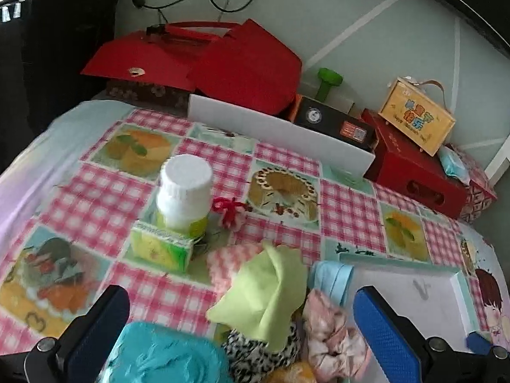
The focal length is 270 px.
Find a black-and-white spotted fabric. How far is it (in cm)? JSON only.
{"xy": [263, 355], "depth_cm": 19.5}
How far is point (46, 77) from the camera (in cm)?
45.7
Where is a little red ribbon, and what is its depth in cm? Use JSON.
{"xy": [228, 209], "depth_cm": 33.1}
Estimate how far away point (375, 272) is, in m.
0.338
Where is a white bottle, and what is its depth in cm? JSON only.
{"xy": [185, 191], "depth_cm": 23.6}
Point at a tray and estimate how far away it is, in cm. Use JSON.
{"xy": [461, 291], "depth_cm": 33.0}
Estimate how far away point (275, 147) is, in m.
0.475
